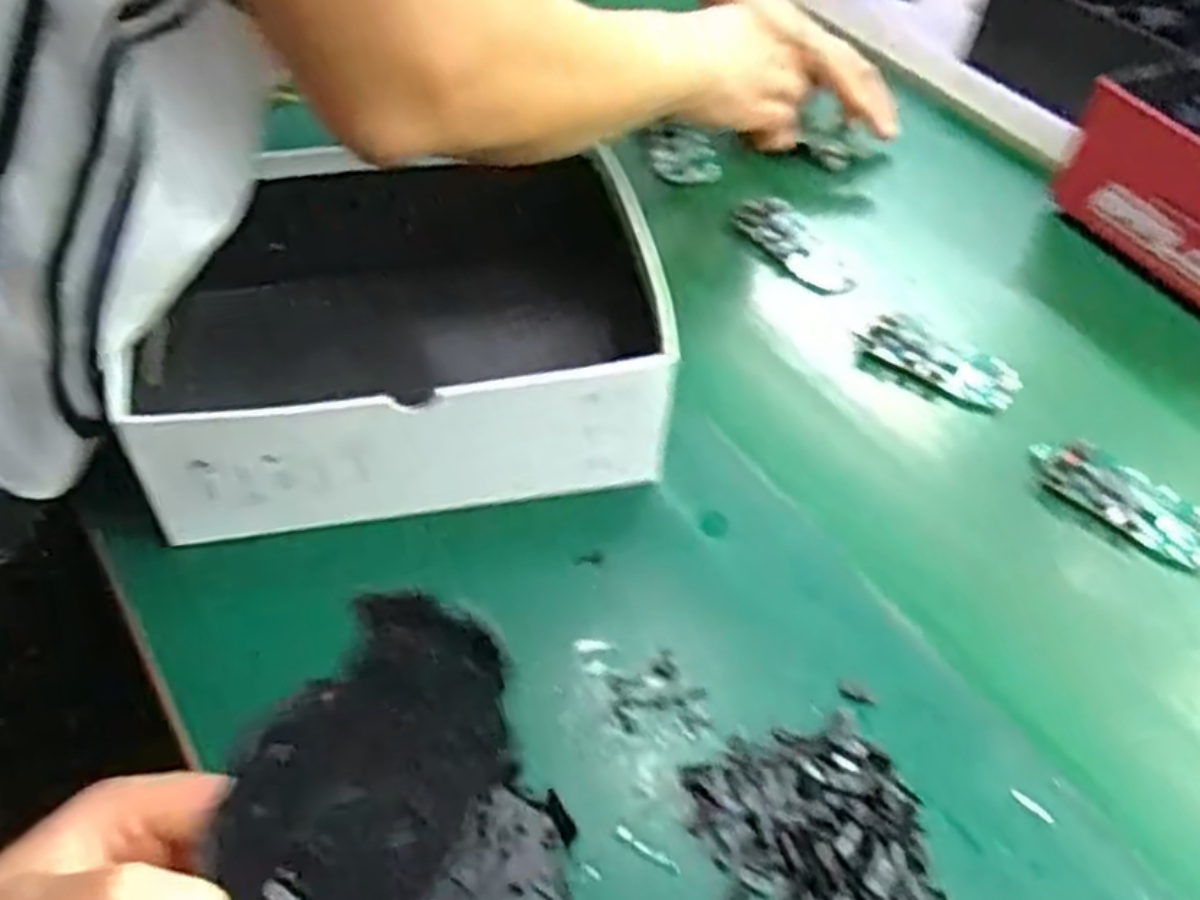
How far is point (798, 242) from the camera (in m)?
0.658
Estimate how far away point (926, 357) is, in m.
0.592
